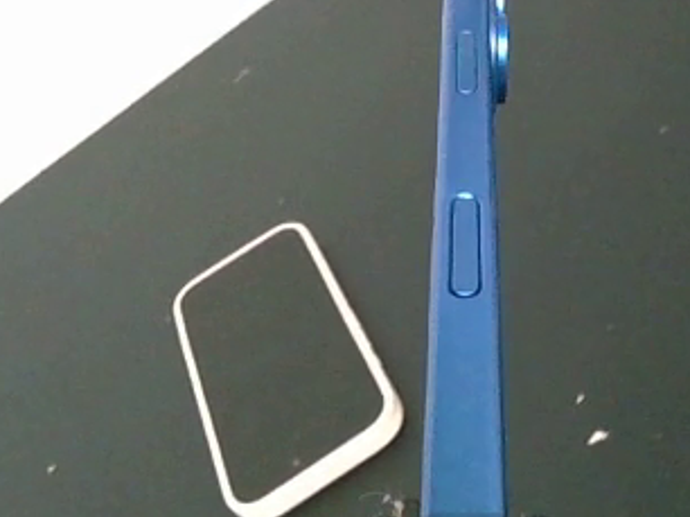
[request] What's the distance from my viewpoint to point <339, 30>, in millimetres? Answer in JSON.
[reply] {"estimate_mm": 588}
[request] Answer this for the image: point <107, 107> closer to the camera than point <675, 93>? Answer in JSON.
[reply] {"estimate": false}
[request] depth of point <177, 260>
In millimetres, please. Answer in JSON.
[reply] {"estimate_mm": 493}
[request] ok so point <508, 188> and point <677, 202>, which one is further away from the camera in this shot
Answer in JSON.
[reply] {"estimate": "point <508, 188>"}
